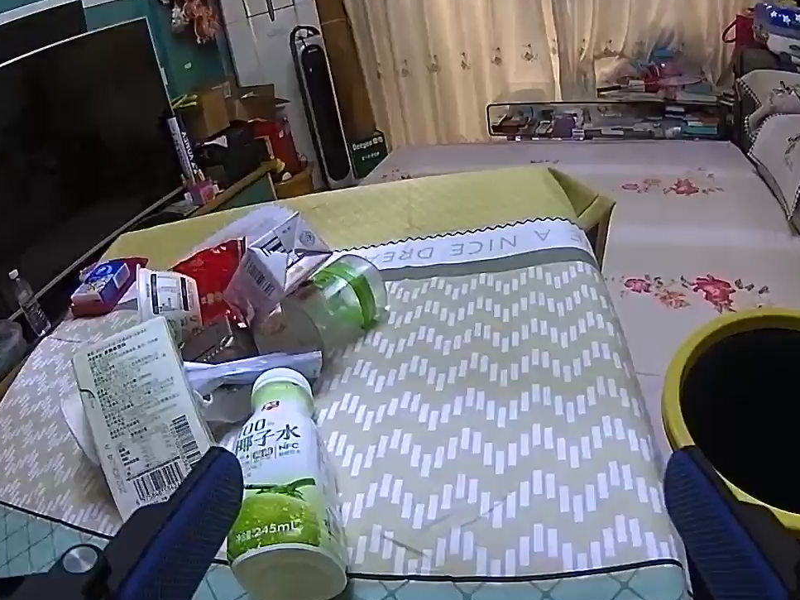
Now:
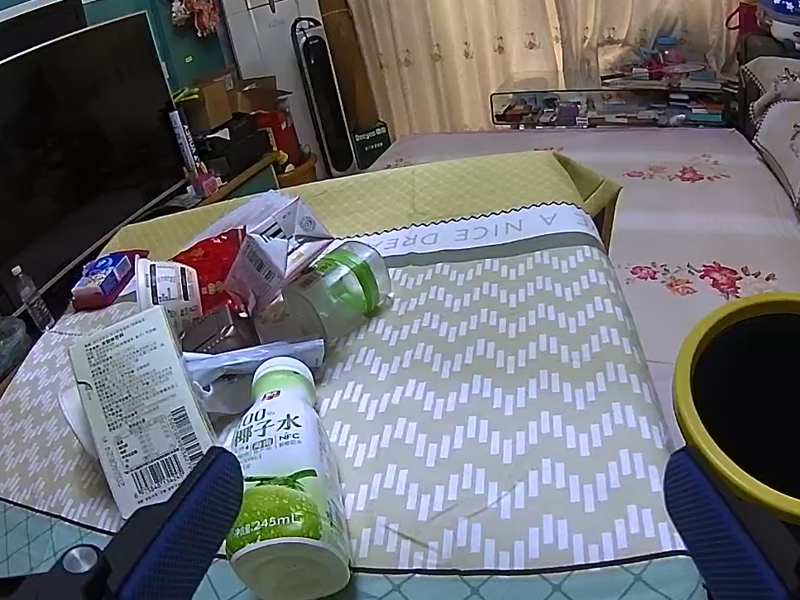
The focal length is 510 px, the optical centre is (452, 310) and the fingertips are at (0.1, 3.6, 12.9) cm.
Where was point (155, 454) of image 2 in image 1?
[157, 462]
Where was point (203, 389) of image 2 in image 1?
[203, 398]
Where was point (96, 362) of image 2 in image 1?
[99, 371]
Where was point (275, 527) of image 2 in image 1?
[275, 534]
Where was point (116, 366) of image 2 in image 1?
[118, 375]
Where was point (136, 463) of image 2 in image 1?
[137, 470]
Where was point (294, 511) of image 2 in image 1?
[294, 518]
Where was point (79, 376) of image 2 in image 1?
[81, 383]
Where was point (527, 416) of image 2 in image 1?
[519, 429]
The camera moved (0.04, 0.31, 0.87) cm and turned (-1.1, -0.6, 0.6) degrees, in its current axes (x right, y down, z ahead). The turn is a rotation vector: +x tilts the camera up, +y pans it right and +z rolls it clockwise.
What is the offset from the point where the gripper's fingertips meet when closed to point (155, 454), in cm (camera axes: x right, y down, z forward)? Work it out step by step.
Same point in image 1: (157, 462)
Lens distortion: too large to triangulate
Estimated depth ≈ 24.4 cm
Right of the camera ≈ -16.7 cm
Down from the camera ≈ 8.1 cm
From the fingertips = (right, down, depth) − fingertips = (-16.7, 8.1, 24.4) − (0.1, 3.6, 12.9) = (-16.8, 4.5, 11.5) cm
Is that point where the fingertips would close? no
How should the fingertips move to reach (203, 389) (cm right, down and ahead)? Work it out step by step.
Same point in image 1: (203, 398)
Lens distortion: too large to triangulate
Estimated depth ≈ 30.2 cm
Right of the camera ≈ -16.3 cm
Down from the camera ≈ 5.1 cm
From the fingertips = (right, down, depth) − fingertips = (-16.3, 5.1, 30.2) − (0.1, 3.6, 12.9) = (-16.4, 1.5, 17.3) cm
Is that point where the fingertips would close? no
